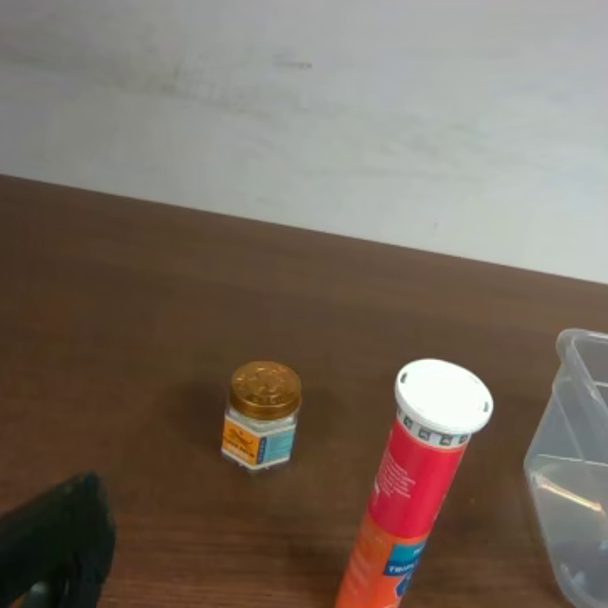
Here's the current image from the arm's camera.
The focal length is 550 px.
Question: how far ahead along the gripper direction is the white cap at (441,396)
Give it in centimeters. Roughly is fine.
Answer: 8

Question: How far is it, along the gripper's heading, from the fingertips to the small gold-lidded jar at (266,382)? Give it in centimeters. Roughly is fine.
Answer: 18

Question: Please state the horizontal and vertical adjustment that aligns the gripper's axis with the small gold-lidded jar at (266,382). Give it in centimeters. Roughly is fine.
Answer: left 6 and down 10

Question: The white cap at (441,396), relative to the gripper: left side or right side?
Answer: right

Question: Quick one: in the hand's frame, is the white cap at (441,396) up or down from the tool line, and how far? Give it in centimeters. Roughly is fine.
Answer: down 3

